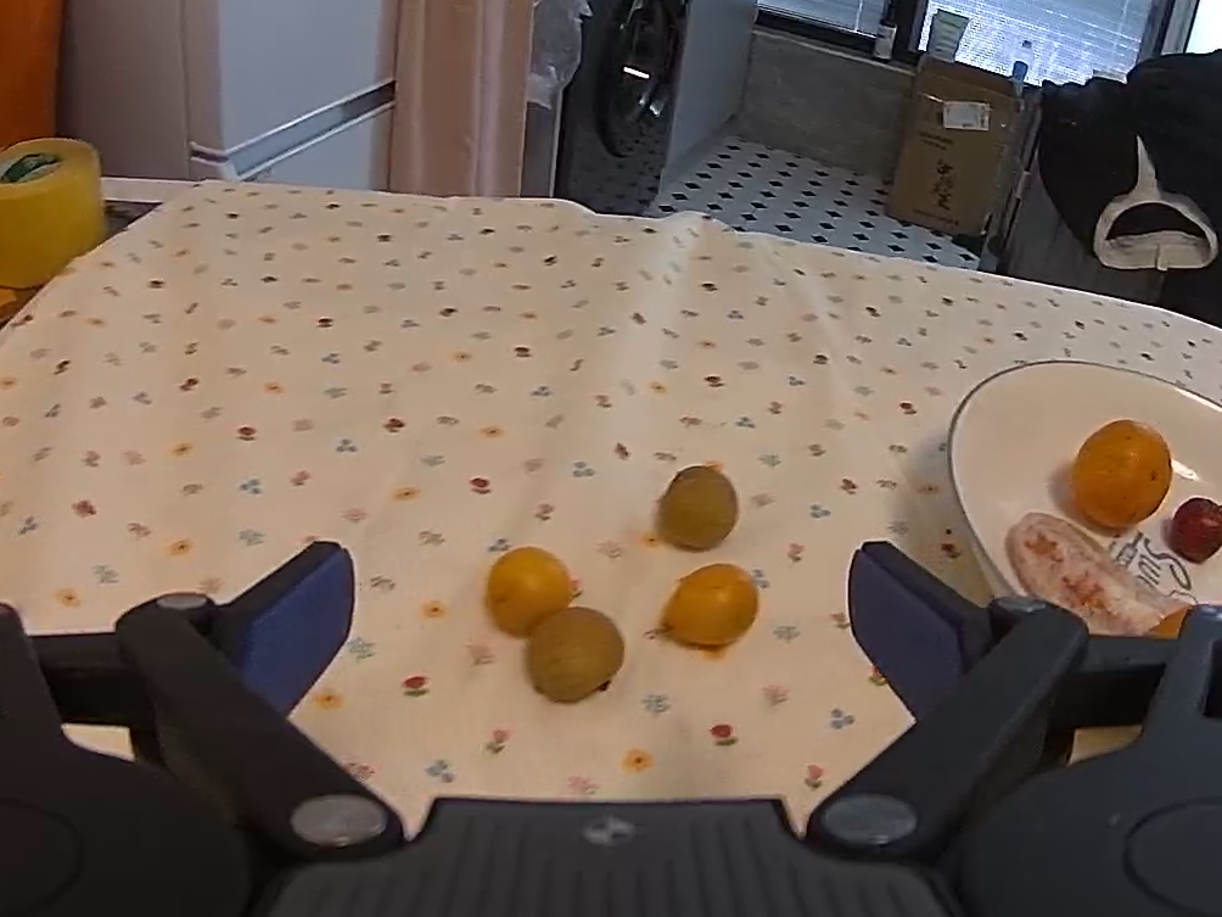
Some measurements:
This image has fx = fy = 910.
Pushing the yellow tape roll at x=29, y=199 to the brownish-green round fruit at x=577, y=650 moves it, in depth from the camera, closer
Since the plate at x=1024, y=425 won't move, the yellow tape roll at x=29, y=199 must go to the right in the image to meet it.
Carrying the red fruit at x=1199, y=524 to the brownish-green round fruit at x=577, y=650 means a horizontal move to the left in the frame.
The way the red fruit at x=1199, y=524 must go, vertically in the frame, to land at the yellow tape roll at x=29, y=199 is up.
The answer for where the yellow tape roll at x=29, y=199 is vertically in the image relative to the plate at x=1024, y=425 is up.
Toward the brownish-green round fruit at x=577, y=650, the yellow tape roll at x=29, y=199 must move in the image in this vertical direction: down.
